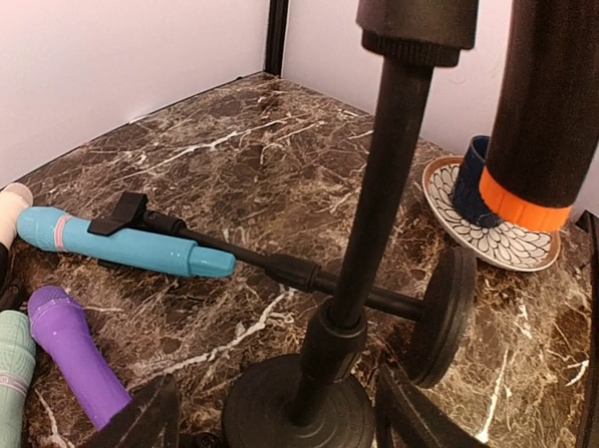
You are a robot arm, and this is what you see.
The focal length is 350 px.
Which is horizontally closer to the left edge of the image, the mint microphone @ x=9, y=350 or the blue cup? The mint microphone.
With a horizontal ruler's zero at the left edge of the photo, which has the smaller reading, the mint microphone or the blue cup? The mint microphone.
